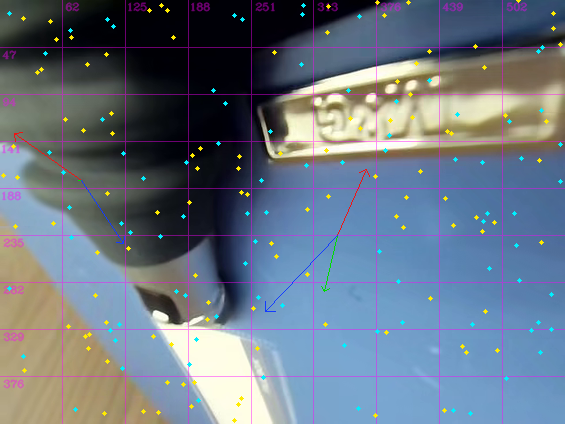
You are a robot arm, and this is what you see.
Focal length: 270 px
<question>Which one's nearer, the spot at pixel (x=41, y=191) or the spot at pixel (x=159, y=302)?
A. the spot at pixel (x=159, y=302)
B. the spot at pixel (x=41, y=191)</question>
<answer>B</answer>
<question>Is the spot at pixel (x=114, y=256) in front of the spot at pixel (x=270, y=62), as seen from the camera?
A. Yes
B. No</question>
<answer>B</answer>
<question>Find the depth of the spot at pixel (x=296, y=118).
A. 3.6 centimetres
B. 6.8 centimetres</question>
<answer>B</answer>
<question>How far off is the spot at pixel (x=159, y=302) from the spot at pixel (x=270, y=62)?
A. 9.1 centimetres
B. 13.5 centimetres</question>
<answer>A</answer>
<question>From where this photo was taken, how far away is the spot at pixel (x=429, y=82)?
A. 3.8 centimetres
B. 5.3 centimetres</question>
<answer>B</answer>
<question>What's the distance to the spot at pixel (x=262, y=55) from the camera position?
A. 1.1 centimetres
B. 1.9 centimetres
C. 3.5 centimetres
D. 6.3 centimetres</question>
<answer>D</answer>
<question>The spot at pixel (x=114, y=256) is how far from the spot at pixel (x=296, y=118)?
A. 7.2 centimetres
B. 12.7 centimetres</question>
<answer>A</answer>
